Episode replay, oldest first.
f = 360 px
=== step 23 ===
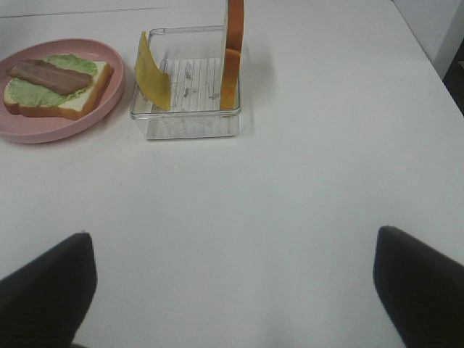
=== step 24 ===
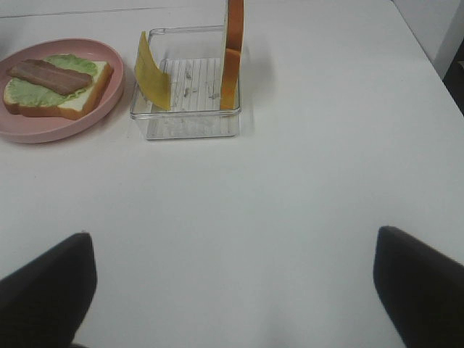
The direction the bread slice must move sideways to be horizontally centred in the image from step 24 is right.
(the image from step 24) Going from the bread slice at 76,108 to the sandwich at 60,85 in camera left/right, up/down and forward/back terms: 29 millimetres left, 34 millimetres up and 19 millimetres forward.
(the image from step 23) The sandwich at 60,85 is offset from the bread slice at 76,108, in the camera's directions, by 29 millimetres left, 34 millimetres up and 19 millimetres forward.
